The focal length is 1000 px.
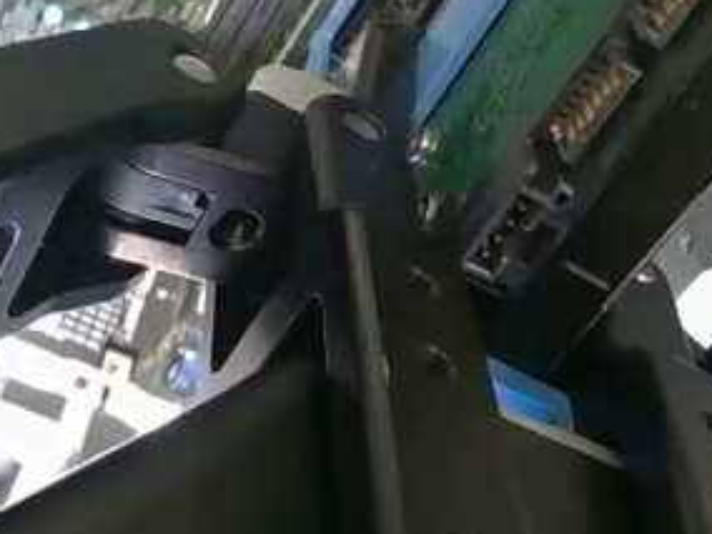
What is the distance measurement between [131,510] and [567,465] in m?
0.042

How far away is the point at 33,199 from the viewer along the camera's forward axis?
0.093m

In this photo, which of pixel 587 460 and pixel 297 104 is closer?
pixel 587 460

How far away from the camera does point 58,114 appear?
0.301 feet

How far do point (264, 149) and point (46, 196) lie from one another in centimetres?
2.7

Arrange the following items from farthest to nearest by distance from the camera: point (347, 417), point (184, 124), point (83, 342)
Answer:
point (83, 342)
point (184, 124)
point (347, 417)

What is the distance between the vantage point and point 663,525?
0.285 feet

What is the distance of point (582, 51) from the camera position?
0.107 meters

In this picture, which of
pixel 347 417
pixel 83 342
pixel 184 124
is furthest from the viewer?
pixel 83 342

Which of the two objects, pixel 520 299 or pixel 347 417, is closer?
pixel 347 417

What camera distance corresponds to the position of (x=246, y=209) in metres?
0.110

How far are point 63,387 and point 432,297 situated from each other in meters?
0.346

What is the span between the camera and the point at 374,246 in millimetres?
94

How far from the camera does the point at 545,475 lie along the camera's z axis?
3.63 inches

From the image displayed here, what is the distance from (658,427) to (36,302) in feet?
0.199

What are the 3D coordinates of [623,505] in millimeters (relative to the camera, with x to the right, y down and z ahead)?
(25, 22, 94)

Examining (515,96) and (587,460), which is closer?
(587,460)

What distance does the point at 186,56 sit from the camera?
10.9cm

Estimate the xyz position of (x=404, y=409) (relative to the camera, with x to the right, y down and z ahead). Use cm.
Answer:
(0.4, 1.1, 7.9)

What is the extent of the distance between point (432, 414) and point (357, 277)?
0.052ft

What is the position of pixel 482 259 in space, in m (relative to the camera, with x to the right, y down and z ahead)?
(0.015, -0.001, 0.116)

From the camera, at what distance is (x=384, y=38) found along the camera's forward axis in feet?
0.490

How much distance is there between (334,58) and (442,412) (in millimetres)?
120
